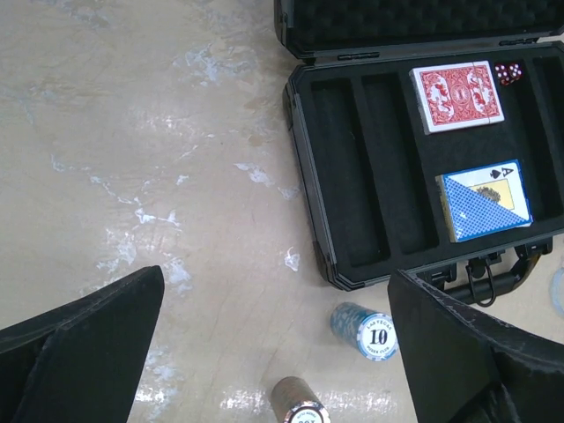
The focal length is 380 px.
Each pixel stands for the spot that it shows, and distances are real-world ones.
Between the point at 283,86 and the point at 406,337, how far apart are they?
32.6 cm

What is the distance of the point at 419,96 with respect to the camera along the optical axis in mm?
363

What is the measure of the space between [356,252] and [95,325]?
0.289m

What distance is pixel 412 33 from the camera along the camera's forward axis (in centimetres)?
37.6

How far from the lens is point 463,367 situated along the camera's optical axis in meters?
0.083

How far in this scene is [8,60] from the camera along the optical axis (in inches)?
13.69

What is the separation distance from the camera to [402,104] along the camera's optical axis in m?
0.369

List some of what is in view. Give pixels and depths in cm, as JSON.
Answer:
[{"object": "stacks", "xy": [367, 330], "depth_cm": 31.8}]

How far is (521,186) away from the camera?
1.214ft

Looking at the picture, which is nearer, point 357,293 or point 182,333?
point 182,333

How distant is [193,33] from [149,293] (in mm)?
329

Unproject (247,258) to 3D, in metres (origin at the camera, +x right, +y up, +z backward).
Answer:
(-0.034, -0.046, -0.371)

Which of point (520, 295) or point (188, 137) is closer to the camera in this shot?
point (188, 137)

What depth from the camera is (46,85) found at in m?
0.352

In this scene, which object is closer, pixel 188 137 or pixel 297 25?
pixel 297 25

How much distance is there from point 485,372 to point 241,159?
12.91 inches

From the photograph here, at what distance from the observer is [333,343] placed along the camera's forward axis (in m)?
0.380

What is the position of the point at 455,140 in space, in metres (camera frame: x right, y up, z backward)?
(0.171, 0.070, -0.370)
